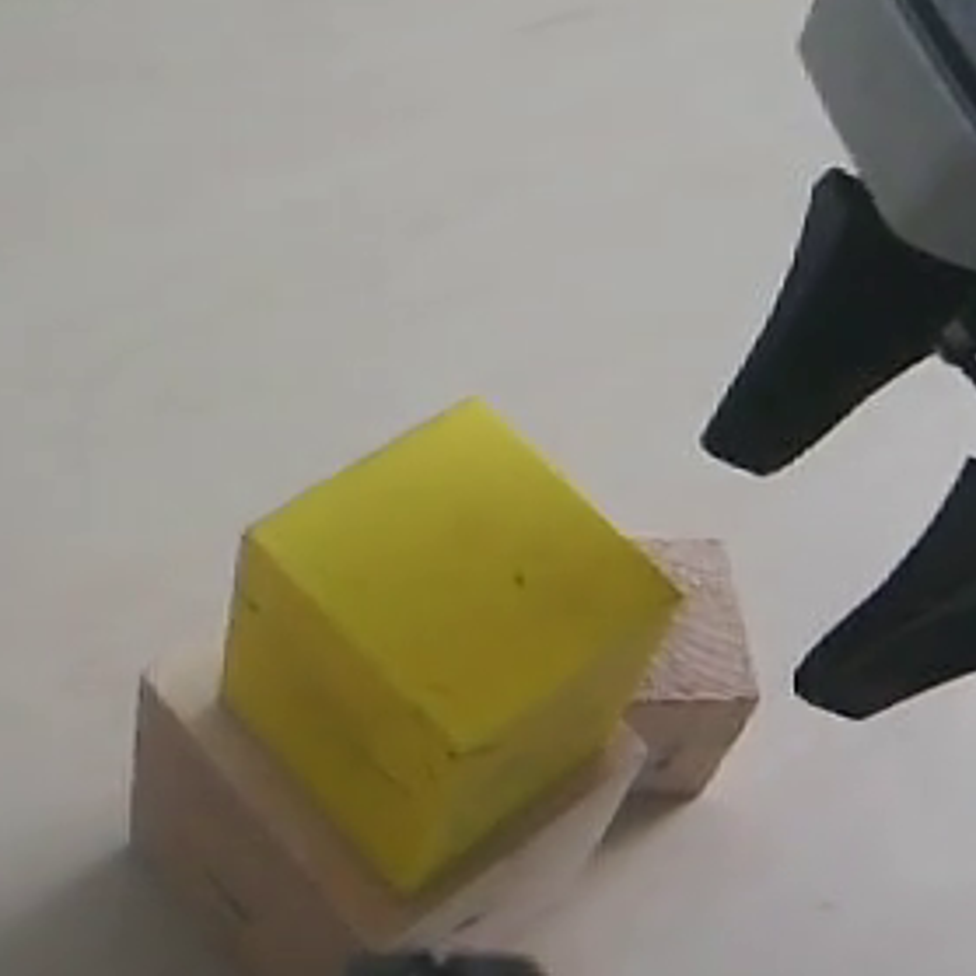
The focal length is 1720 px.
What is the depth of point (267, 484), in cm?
49.9
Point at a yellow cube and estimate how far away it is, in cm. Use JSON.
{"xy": [449, 631], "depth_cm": 30.9}
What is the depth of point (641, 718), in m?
0.424
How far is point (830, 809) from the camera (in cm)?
46.8
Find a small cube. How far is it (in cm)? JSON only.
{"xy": [285, 897], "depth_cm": 36.3}
